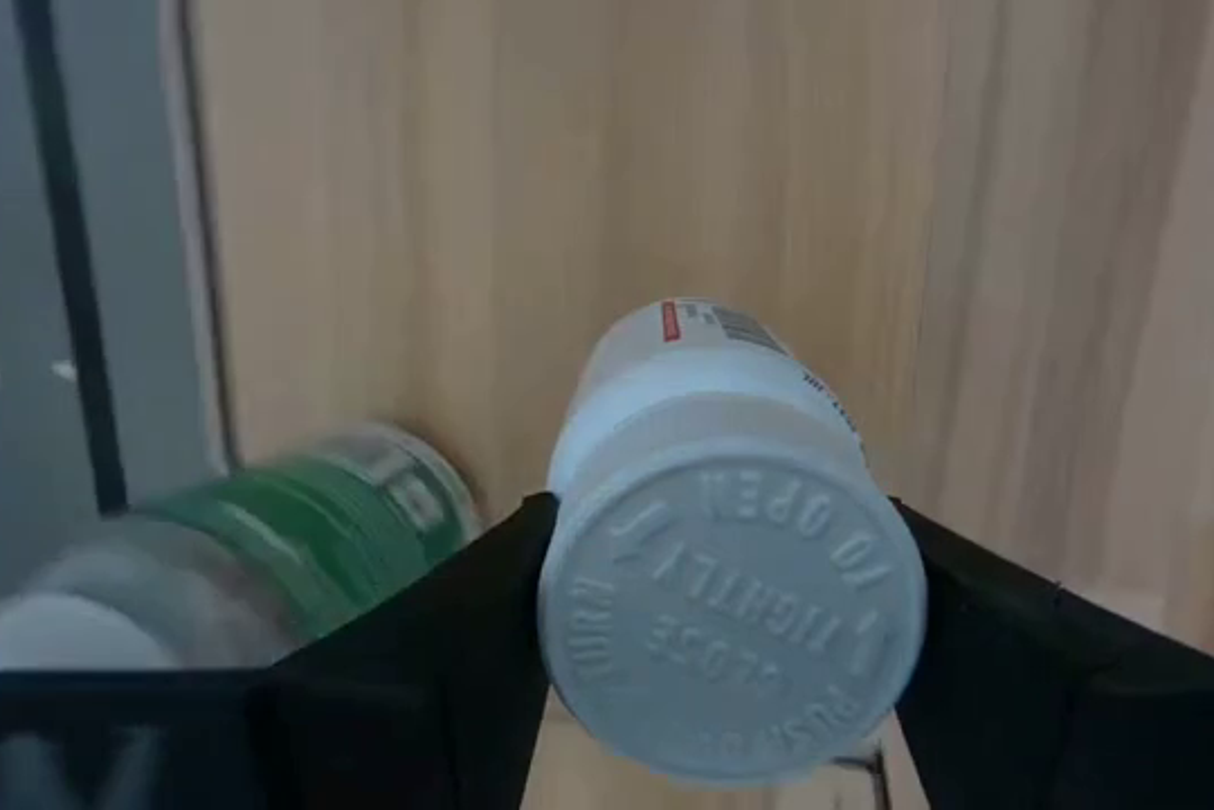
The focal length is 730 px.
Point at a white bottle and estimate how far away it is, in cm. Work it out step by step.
Pixel: (722, 561)
Endpoints: (557, 527), (919, 562)
Apparent span = sqrt((919 - 557)**2 + (562 - 527)**2) = 364 px
Physical span ~ 4.0 cm
Distance from the camera = focal length * physical span / apparent span = 730 * 4.0 / 364 = 8.0 cm
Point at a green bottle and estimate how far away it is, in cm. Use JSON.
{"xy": [315, 529], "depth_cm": 14.8}
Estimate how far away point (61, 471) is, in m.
1.360
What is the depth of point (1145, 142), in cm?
19.8
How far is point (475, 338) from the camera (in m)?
0.201
